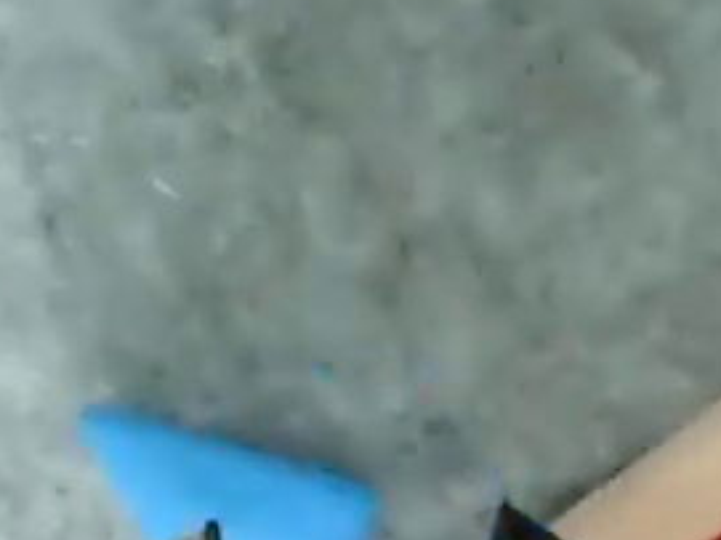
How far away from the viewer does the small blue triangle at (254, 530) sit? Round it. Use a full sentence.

The small blue triangle at (254, 530) sits 13 centimetres from the camera.

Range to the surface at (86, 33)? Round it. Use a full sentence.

The distance from the camera to the surface at (86, 33) is 14 centimetres.

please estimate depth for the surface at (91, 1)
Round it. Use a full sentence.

The z-distance from the camera to the surface at (91, 1) is 14 centimetres.

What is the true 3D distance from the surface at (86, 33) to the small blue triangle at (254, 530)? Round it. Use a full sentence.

A straight line from the surface at (86, 33) to the small blue triangle at (254, 530) would be 6 centimetres long.

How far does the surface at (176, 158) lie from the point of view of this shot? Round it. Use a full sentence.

The distance between the lens and the surface at (176, 158) is 14 centimetres.

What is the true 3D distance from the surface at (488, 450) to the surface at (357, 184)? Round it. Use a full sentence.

The surface at (357, 184) lies at a distance from the surface at (488, 450) of about 3 centimetres.

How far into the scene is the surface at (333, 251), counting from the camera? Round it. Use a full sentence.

The distance from the camera to the surface at (333, 251) is 14 centimetres.

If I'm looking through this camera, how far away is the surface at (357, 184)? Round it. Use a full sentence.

Judging by eye, the surface at (357, 184) is 14 centimetres from the camera.

